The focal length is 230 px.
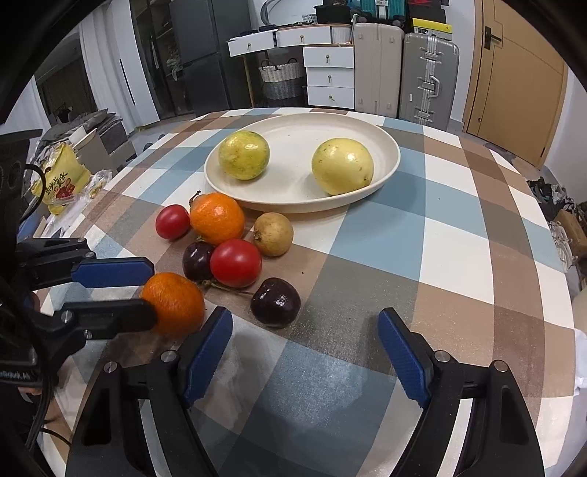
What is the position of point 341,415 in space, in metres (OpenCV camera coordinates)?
(0.019, 0.083, 0.093)

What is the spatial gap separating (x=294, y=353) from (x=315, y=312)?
28 millimetres

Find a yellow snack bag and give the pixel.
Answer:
(61,180)

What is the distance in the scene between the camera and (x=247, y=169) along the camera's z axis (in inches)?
7.37

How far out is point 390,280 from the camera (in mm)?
139

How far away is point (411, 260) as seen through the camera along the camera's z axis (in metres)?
0.15

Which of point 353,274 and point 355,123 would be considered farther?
point 355,123

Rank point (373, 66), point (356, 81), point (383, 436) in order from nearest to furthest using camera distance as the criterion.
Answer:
1. point (383, 436)
2. point (373, 66)
3. point (356, 81)

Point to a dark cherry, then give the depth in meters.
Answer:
(275, 301), 0.115 meters

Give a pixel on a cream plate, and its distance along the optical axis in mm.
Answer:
[301, 124], 268 mm

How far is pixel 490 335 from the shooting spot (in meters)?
0.10

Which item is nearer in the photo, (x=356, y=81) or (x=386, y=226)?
(x=386, y=226)

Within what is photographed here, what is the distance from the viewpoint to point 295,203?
0.15m

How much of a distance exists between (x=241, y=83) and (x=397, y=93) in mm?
1285

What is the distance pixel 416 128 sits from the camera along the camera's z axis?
28.5 centimetres

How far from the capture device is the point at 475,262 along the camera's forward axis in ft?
0.46

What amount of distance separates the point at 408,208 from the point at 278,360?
0.16 metres

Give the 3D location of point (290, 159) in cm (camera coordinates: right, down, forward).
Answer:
(-1.5, -10.4, 23.0)

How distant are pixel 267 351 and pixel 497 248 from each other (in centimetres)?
20.1

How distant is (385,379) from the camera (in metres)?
0.10
